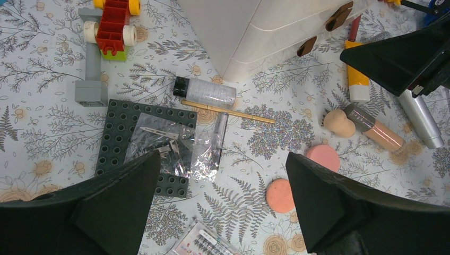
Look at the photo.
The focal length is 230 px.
Going 30 centimetres along the direction the fingers point: short of the grey studded baseplate still? (Y/N)
Answer: N.
Lateral shift needed to align the end effector with the grey studded baseplate? Measure in cm. A rough figure will do.
Answer: Left by 14 centimetres.
